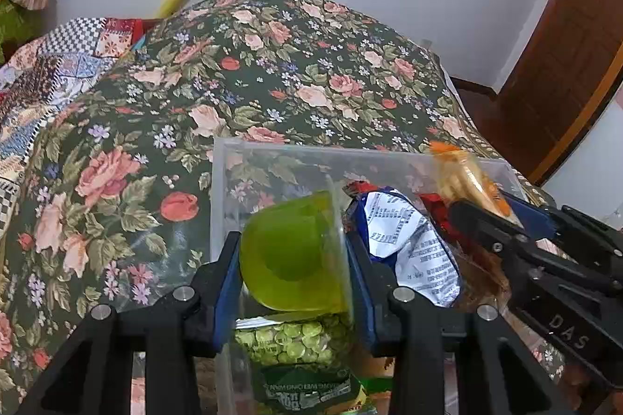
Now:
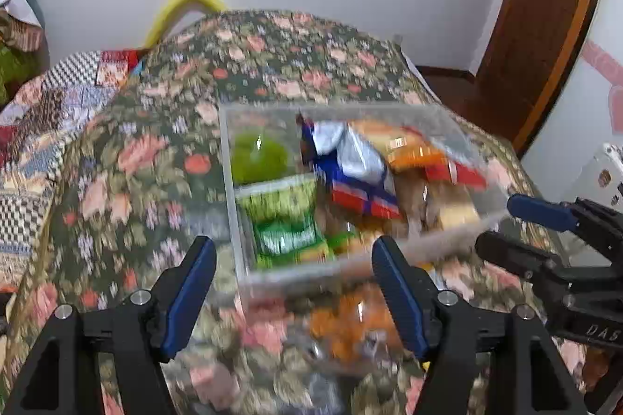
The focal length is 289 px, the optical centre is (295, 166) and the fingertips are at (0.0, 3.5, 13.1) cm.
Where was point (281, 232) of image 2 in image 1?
[302, 384]
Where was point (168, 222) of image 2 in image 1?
[132, 292]
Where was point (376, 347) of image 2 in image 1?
out of view
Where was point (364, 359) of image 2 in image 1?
out of view
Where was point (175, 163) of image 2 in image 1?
[148, 201]
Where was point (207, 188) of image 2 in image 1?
[190, 248]
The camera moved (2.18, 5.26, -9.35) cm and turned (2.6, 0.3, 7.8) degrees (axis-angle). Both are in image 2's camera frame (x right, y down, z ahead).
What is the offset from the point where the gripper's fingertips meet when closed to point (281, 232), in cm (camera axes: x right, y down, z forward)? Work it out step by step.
Same point in image 1: (302, 384)
Lens distortion: too large to triangulate
Depth by eye ≈ 19.0 cm
Right of the camera = (x - centre x) · depth / focal length = (281 - 295) · 19.0 / 289 = -0.9 cm
Down from the camera = (y - centre y) · depth / focal length = (232 - 166) · 19.0 / 289 = 4.3 cm
From the fingertips = (right, down, depth) - fingertips = (-0.9, 4.3, 19.0) - (0.0, 3.5, 13.1) = (-0.9, 0.8, 5.9) cm
Between the fingers? no
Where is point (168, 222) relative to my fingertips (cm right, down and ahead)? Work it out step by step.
Same point in image 1: (132, 292)
Lens distortion: too large to triangulate
Depth by eye ≈ 24.0 cm
Right of the camera ≈ -11.5 cm
Down from the camera ≈ 5.0 cm
From the fingertips = (right, down, depth) - fingertips = (-11.5, 5.0, 24.0) - (0.0, 3.5, 13.1) = (-11.5, 1.5, 10.9) cm
Between the fingers? no
